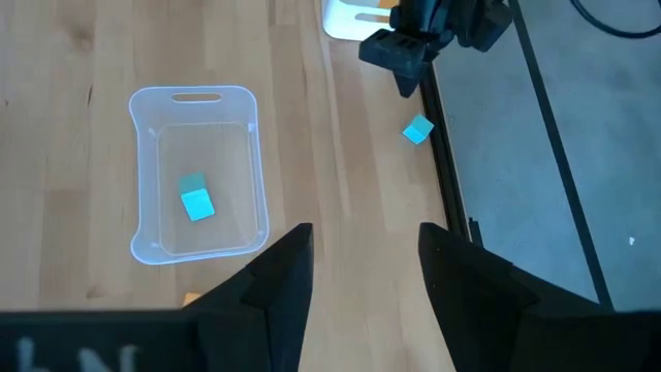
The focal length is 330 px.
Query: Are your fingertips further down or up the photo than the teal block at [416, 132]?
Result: down
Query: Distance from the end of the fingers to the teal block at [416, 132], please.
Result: 44.0 cm
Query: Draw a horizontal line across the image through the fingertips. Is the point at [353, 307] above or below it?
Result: below
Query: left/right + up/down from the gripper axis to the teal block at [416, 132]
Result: 12.3 cm to the right, then 5.3 cm down
